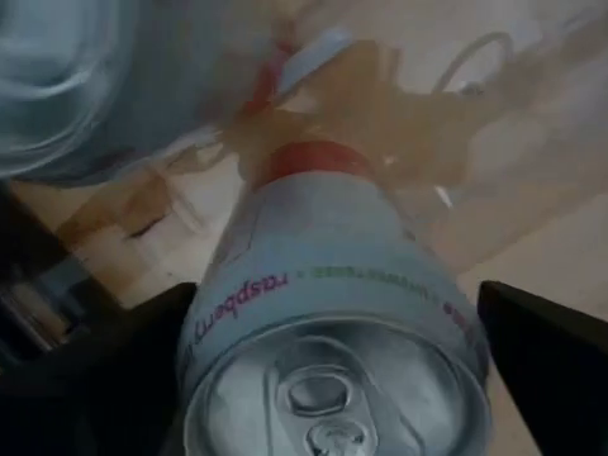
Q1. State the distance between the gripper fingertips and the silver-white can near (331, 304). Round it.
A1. 4 cm

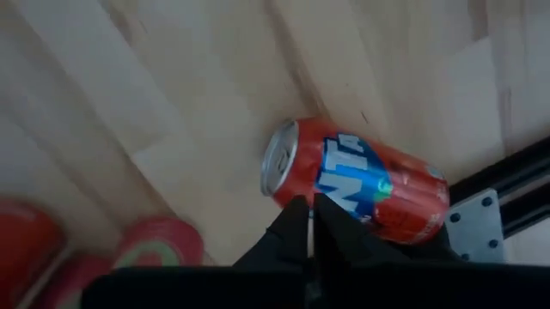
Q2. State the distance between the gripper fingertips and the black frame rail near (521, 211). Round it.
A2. 26 cm

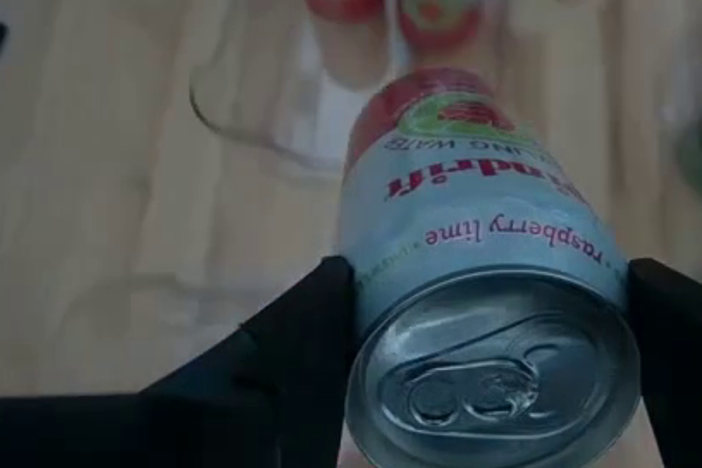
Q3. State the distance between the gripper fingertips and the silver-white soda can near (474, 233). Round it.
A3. 2 cm

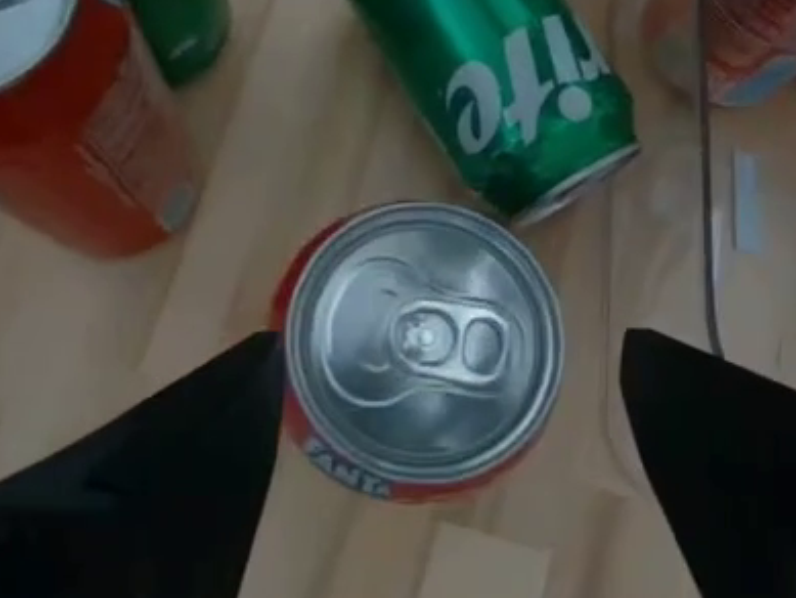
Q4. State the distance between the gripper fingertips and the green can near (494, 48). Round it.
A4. 13 cm

